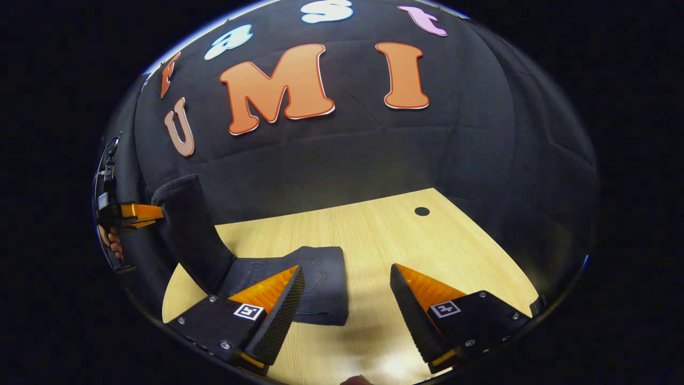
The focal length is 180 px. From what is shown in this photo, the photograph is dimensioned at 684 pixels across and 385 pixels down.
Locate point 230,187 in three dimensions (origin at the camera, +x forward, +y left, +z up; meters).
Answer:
(0.569, 0.441, 0.043)

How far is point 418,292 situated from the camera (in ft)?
0.296

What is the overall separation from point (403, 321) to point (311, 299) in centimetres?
18.8

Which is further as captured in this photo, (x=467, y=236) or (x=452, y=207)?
(x=452, y=207)

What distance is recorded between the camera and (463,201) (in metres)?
0.646

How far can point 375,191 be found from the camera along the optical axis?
0.628 meters

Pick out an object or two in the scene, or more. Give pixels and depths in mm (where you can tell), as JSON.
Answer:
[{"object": "table", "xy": [395, 369]}, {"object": "worktop", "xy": [406, 235], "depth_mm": 462}]

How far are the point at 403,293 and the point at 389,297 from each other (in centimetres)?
25.2

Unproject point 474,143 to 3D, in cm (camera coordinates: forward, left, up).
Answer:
(49.9, -52.0, 23.9)

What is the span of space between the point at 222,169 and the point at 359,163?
1.654ft

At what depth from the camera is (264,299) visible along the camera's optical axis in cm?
8.5

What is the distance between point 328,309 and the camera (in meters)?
0.262

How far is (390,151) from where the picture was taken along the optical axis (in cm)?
52.9

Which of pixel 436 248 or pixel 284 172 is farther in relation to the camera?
pixel 284 172

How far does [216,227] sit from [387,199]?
2.597ft

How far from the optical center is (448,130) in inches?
18.93

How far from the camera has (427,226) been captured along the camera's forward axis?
472 mm
